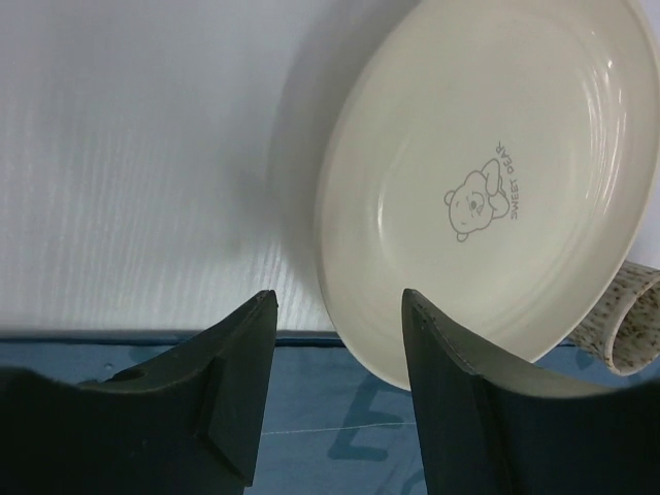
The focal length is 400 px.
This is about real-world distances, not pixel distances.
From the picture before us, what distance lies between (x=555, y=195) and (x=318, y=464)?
7.82 inches

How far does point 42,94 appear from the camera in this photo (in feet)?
0.39

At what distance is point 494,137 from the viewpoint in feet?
0.63

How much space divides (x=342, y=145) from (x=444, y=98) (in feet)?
0.17

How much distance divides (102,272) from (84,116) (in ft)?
0.18

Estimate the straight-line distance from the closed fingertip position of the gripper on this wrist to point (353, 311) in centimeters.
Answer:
4.7

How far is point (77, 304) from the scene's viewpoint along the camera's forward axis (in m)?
0.14

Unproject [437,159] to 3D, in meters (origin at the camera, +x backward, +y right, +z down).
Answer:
(-0.184, 0.047, -0.041)

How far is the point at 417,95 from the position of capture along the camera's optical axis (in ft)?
0.56

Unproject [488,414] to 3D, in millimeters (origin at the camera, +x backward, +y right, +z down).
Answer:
(-62, 24, 26)

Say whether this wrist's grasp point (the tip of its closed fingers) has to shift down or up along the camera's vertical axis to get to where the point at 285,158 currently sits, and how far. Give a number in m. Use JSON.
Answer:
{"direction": "up", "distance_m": 0.054}

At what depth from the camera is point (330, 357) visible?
7.77 inches

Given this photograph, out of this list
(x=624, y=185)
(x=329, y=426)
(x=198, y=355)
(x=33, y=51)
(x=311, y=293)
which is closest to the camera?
(x=198, y=355)

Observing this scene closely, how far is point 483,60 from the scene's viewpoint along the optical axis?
17.6cm

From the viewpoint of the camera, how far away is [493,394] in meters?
0.06

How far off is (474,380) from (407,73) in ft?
0.44

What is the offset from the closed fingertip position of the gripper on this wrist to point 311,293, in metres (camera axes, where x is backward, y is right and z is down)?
(-0.033, -0.011, 0.001)

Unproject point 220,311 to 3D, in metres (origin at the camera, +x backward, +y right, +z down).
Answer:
(-0.167, -0.048, 0.026)

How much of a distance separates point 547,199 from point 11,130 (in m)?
0.24

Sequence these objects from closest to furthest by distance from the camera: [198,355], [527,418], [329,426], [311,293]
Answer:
[527,418], [198,355], [311,293], [329,426]

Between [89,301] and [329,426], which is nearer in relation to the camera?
[89,301]

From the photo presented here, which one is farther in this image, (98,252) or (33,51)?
(98,252)

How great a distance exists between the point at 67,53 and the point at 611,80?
246mm

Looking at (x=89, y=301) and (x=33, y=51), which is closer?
(x=33, y=51)

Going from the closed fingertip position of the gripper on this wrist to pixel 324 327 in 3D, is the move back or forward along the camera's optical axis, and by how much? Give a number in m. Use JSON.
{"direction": "forward", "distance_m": 0.042}

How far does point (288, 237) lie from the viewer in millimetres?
168

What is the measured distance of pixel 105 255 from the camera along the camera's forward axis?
142 mm
